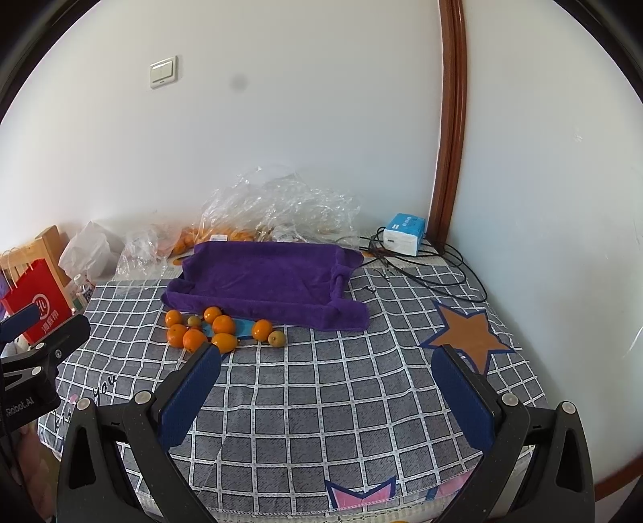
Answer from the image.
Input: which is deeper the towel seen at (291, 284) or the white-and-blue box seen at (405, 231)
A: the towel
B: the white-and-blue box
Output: B
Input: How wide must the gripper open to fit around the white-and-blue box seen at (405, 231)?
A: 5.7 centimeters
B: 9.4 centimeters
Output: B
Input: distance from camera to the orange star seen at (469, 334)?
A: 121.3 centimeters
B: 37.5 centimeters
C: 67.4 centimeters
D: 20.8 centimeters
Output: B
